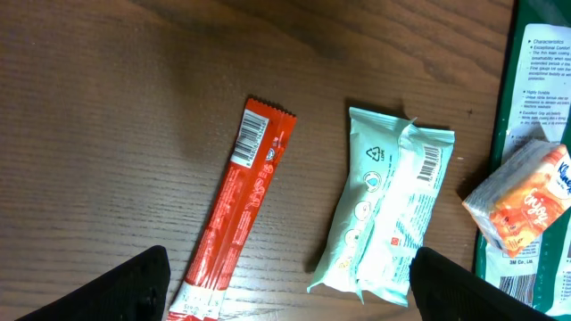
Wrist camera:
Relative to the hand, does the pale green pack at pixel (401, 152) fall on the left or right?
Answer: right
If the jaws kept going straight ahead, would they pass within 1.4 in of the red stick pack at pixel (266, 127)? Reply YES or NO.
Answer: YES
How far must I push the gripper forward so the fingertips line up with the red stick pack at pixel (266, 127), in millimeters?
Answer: approximately 100 mm
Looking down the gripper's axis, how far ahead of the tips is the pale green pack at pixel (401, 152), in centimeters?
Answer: approximately 9.7 cm
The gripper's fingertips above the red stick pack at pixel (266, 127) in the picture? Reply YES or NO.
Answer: NO
